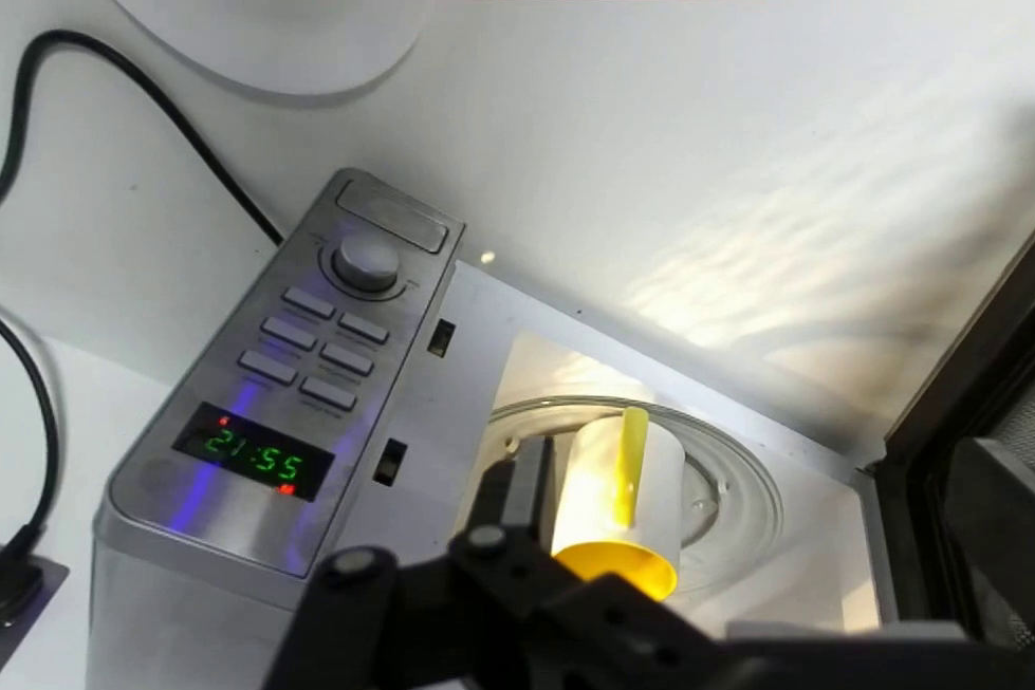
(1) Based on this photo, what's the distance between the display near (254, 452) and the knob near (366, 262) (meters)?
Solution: Approximately 0.116 meters.
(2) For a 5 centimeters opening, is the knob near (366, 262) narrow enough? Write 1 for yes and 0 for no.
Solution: 1
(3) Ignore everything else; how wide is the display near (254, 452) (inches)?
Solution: I'd put it at 0.9 inches.
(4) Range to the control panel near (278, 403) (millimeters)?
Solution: It's 306 millimeters away.
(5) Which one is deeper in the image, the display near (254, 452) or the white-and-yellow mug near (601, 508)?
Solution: The white-and-yellow mug sits farther back.
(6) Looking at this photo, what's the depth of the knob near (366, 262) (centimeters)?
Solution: Around 36.3 centimeters.
